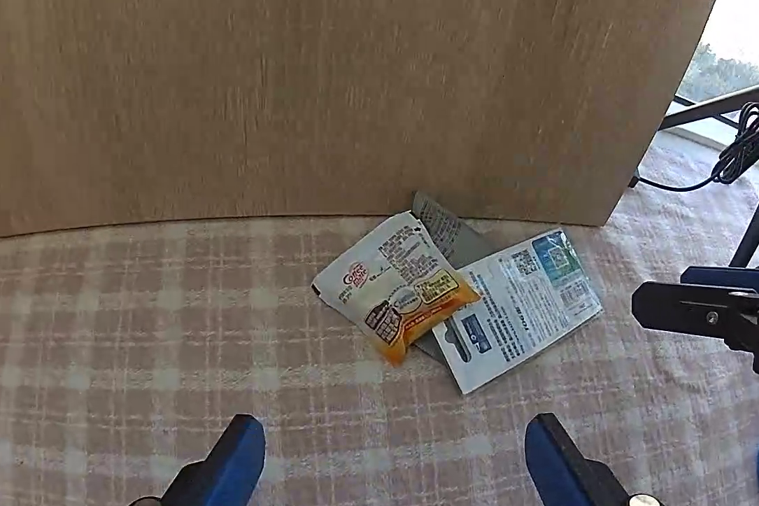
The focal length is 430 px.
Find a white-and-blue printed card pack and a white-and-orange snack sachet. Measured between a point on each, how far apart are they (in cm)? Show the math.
White-and-blue printed card pack: pixel (518, 309), depth ≈ 20.7 cm
White-and-orange snack sachet: pixel (396, 295), depth ≈ 19.0 cm
Gap in the image plane ≈ 6.1 cm
Depth gap = 20.7 - 19.0 = 1.7 cm
Straight-line distance = √(gap in the image plane² + depth gap²) = √(6.1² + 1.7²) = 6.3 cm
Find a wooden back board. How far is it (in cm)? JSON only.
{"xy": [277, 26], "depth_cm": 13.8}
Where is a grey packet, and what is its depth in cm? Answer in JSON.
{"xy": [448, 232], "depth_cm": 21.0}
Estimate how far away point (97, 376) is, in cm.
16.5
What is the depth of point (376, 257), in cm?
20.0
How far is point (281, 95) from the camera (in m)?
0.164
